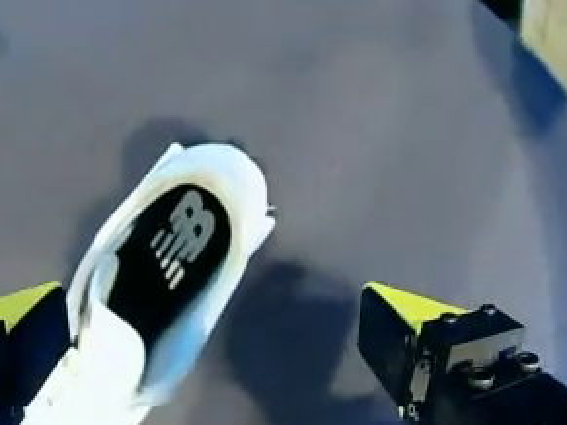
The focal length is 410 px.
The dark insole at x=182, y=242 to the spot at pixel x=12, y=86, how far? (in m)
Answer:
About 0.187 meters.
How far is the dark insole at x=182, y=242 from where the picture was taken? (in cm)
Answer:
That's 25.0 centimeters.
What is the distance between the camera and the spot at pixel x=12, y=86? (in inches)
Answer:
About 10.3 inches.
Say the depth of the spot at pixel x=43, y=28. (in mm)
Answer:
263 millimeters from the camera.
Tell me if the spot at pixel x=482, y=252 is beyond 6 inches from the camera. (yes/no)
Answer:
Yes
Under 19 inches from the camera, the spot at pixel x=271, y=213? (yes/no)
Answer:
Yes
